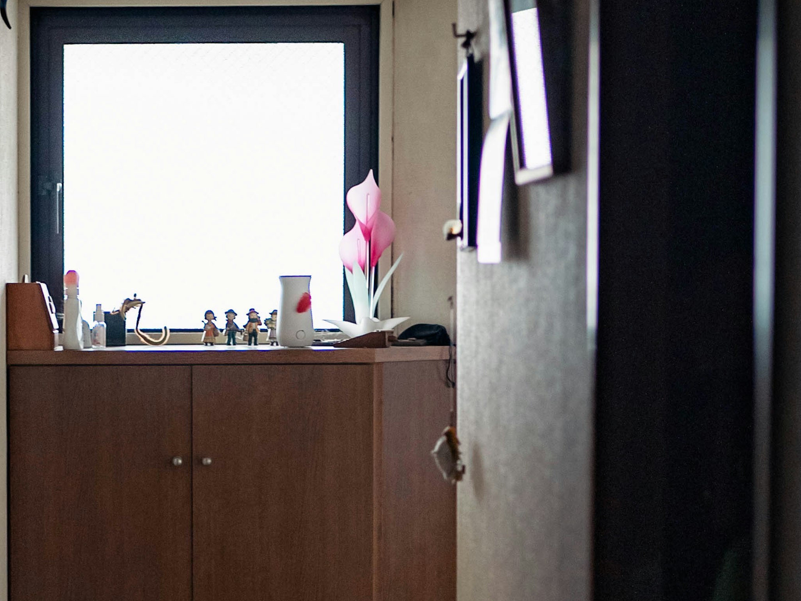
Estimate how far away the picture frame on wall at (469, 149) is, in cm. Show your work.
Edges: (470, 51), (470, 248)
True span ≈ 36.0 cm
Apparent span = 248 - 51 = 197 px
Focal length ≈ 1980 px
Depth = focal length * true span / apparent span = 1980 * 36.0 / 197 = 361.8 cm
